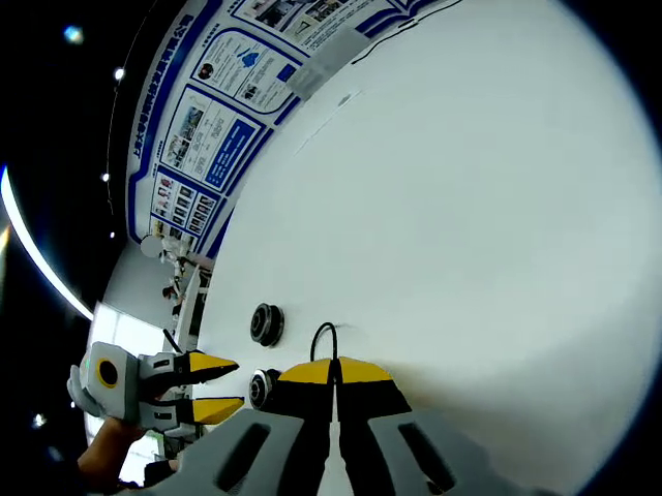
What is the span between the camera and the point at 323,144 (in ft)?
1.110

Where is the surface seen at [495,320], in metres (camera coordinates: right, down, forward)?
(0.071, 0.029, 0.074)

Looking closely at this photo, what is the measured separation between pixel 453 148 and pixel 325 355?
176 mm

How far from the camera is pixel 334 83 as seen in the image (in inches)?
23.01

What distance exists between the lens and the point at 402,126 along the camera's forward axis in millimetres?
183

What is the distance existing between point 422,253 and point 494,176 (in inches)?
2.60

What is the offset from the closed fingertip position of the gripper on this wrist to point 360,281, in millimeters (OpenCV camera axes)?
(13, -44, 24)

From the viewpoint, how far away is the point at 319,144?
0.356m

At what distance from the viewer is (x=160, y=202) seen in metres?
2.458

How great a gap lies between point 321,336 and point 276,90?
2.245m

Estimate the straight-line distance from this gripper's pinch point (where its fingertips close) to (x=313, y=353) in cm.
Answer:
3.7

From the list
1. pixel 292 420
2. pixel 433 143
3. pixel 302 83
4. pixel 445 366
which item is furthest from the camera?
pixel 302 83

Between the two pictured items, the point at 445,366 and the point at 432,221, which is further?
the point at 432,221

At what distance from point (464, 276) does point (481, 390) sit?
0.056 m

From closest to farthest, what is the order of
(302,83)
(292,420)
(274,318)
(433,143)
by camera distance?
(292,420)
(433,143)
(274,318)
(302,83)

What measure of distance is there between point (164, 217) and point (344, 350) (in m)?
3.826

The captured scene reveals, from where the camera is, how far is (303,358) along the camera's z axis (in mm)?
161

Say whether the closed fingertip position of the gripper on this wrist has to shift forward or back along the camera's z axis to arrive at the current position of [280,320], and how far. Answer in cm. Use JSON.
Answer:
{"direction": "forward", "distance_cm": 7.6}

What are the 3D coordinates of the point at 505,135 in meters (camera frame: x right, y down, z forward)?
(0.111, -0.078, 0.094)

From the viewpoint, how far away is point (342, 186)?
0.223 m

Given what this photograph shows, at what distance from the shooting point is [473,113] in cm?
11.9

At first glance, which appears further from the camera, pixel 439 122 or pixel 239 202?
pixel 239 202

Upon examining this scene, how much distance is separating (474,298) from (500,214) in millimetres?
46

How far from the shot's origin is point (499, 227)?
3.42 inches

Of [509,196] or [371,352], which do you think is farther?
[371,352]

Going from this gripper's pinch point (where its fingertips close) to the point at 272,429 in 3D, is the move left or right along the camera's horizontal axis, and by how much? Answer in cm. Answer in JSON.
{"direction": "left", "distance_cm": 2.2}

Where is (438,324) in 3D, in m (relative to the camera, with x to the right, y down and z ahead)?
(0.051, 0.034, 0.096)
